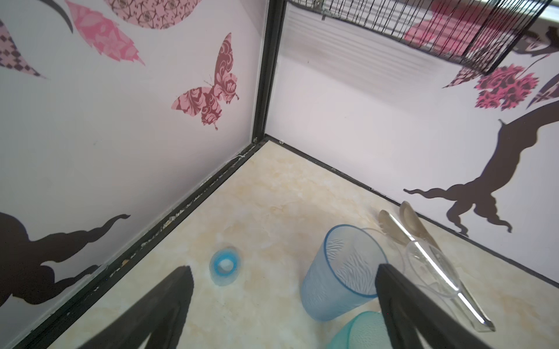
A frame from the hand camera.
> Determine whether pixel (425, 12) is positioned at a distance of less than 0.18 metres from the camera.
No
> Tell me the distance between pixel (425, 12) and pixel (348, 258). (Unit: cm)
43.1
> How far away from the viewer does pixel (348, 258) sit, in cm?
29.6
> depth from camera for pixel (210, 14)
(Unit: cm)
31.8
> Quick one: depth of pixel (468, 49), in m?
0.362
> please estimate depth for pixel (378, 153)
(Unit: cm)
53.1
